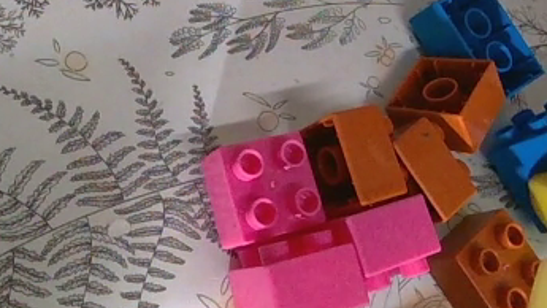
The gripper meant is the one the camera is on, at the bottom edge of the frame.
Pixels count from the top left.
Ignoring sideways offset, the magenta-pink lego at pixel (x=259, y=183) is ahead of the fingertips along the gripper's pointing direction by 10 centimetres.
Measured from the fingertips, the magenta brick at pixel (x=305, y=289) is 10 centimetres away.
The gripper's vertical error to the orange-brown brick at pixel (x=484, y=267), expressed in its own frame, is 9 centimetres down.
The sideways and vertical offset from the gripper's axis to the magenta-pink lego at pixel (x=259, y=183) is 1 centimetre right and 5 centimetres down.
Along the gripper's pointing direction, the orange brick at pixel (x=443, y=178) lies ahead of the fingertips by 10 centimetres.
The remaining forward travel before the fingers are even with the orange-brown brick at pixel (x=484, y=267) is 10 centimetres.
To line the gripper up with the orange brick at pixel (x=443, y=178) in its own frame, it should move 8 centimetres right and 5 centimetres down.
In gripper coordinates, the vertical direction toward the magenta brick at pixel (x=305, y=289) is down.
